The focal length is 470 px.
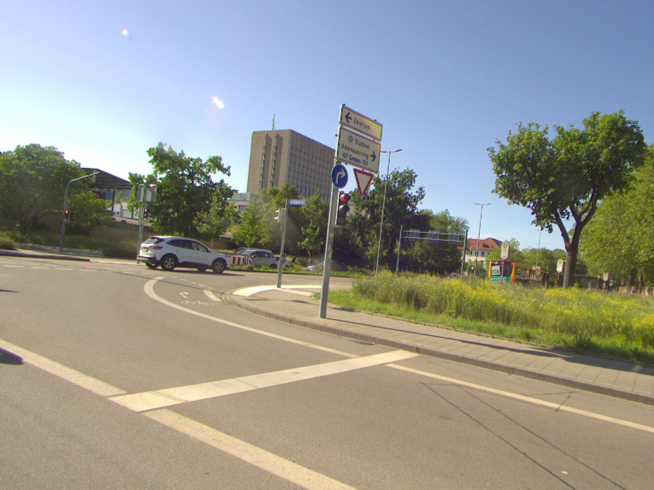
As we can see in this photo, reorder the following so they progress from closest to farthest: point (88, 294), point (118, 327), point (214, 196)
point (118, 327)
point (88, 294)
point (214, 196)

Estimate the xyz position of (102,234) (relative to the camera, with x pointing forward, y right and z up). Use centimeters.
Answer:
(5937, -2634, 105)

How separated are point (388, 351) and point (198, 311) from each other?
5328 mm

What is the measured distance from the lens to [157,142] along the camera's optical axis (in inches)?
2108

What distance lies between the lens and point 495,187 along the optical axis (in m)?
25.8

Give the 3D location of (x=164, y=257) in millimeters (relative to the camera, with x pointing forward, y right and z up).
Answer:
(23609, -7674, -643)

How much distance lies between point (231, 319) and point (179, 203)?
45491 mm

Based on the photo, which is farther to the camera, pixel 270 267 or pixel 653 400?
pixel 270 267

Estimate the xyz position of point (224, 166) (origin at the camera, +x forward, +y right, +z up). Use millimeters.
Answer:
(58294, -11955, 8863)

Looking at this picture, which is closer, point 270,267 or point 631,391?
point 631,391

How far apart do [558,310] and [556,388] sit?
633 centimetres

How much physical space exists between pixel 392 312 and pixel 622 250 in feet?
150

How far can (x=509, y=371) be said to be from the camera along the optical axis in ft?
27.2

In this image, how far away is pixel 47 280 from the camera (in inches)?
576

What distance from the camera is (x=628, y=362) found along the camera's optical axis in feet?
31.1

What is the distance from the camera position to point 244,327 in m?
10.3

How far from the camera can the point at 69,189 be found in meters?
41.2

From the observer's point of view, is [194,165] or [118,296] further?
[194,165]

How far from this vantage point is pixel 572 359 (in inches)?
369

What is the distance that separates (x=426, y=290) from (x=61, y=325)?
10.1 metres

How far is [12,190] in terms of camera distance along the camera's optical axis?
3990 centimetres

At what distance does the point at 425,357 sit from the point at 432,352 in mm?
323

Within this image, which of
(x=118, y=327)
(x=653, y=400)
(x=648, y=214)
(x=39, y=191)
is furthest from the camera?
(x=39, y=191)
